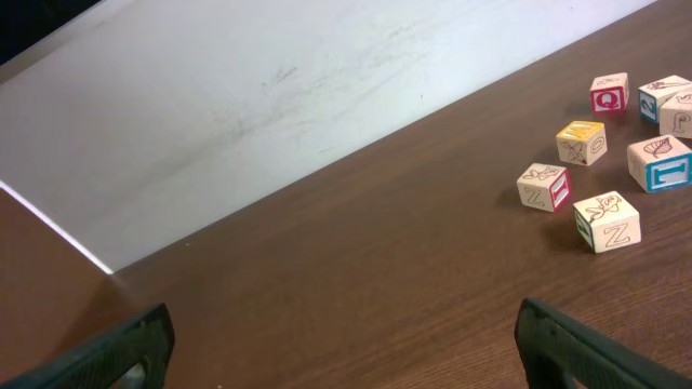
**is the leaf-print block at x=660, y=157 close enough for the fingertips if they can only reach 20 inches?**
Yes

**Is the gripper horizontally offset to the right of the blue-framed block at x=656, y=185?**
No

